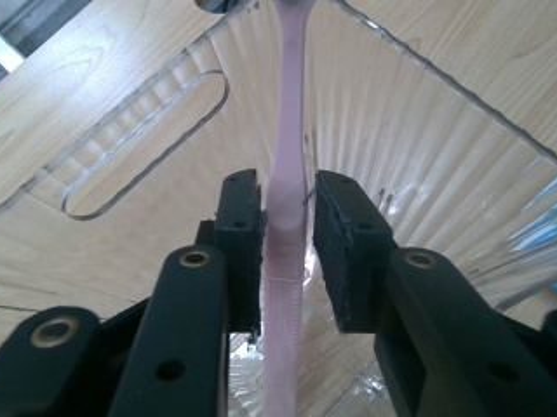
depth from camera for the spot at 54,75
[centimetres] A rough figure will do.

25 centimetres

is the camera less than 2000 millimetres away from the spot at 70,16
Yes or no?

yes

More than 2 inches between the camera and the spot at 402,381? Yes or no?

yes

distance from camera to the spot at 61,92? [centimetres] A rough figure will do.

25 centimetres

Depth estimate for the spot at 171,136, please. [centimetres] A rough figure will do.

22 centimetres

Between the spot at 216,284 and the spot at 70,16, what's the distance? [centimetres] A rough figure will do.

141 centimetres

